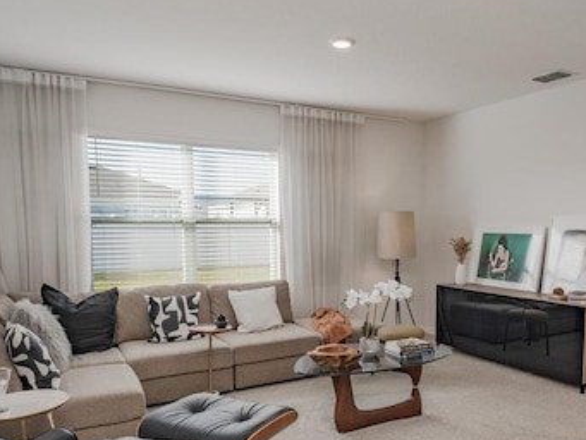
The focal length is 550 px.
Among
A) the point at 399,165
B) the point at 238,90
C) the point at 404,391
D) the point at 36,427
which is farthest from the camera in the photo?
the point at 399,165

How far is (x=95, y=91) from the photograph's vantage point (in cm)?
494

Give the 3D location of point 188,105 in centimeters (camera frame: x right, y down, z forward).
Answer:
(-90, -100, 526)

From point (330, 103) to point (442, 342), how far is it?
8.64 ft

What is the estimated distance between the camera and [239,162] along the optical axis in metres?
5.51

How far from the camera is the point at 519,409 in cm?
360

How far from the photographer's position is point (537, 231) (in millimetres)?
4824

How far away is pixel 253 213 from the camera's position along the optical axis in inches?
219

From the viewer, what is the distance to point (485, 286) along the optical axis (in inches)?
203

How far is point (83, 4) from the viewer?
3.27 m

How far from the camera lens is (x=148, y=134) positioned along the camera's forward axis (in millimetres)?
5091

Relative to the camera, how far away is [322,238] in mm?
5651

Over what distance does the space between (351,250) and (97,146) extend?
2545 mm

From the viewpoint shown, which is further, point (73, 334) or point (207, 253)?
point (207, 253)

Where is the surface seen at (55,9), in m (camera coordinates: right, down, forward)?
(-1.26, -1.13, 3.37)

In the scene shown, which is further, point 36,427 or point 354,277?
point 354,277

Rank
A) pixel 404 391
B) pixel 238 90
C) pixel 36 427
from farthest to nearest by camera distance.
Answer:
pixel 238 90, pixel 404 391, pixel 36 427

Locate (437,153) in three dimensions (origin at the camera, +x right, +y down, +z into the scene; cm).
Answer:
(163, -74, 615)

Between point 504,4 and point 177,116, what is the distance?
122 inches

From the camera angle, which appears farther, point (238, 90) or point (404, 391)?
point (238, 90)

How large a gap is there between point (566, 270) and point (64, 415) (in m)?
3.84

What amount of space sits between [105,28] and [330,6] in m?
1.41

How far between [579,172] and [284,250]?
111 inches
